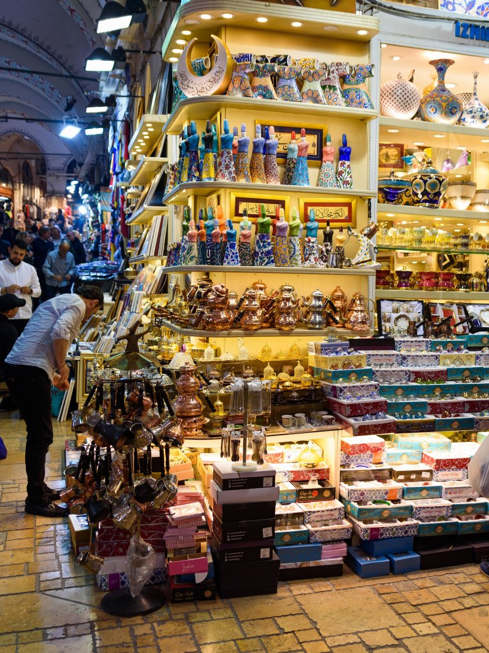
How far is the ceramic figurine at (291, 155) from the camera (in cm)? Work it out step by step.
Edges: (294, 131), (288, 184)
Real size ≈ 36.6 cm
Size in the image = √((294 − 288)² + (184 − 131)²) = 53 px
Focal length ≈ 690 px
Distance from the camera = focal length × real size ÷ size in the image = 690 × 36.6 ÷ 53 = 476.5 cm
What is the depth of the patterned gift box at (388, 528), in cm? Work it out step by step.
Edges: (353, 528), (417, 529)
Real size ≈ 36.0 cm
Size in the image = √((417 − 353)² + (529 − 528)²) = 64 px
Distance from the camera = focal length × real size ÷ size in the image = 690 × 36.0 ÷ 64 = 388.1 cm
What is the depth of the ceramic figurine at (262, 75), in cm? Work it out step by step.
Edges: (261, 56), (264, 98)
Real size ≈ 27.9 cm
Size in the image = √((264 − 261)² + (98 − 56)²) = 42 px
Distance from the camera = focal length × real size ÷ size in the image = 690 × 27.9 ÷ 42 = 458.4 cm
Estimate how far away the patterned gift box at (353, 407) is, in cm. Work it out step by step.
Edges: (327, 406), (387, 407)
Real size ≈ 36.3 cm
Size in the image = √((387 − 327)² + (407 − 406)²) = 60 px
Distance from the camera = focal length × real size ÷ size in the image = 690 × 36.3 ÷ 60 = 417.4 cm
